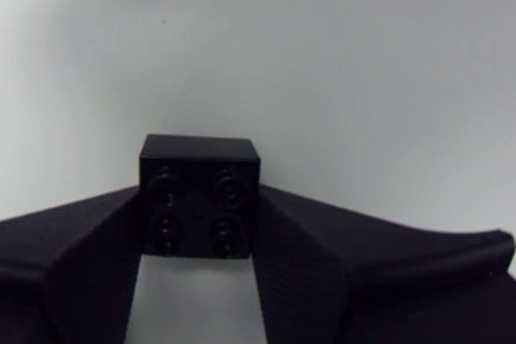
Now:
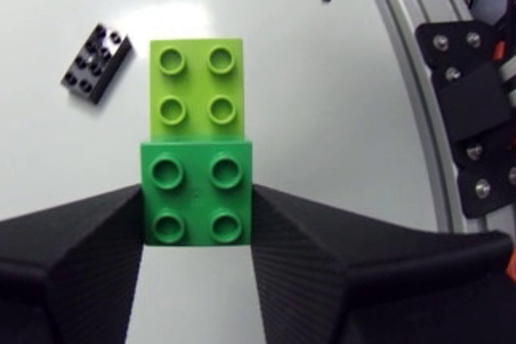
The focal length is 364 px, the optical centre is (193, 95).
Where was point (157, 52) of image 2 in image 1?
moved
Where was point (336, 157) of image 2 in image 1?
[487, 192]
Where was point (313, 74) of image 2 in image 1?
[486, 24]
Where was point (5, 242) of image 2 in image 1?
on the gripper
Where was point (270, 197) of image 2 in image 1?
on the gripper
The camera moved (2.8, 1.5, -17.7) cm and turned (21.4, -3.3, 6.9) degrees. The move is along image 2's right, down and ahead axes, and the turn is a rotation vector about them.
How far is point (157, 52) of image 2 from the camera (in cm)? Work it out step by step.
In image 1: it moved, so can't triangulate
Depth ≈ 11.9 cm
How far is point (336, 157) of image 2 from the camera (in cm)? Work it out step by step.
In image 1: (487, 192)
Lens distortion: too large to triangulate
Depth ≈ 26.3 cm
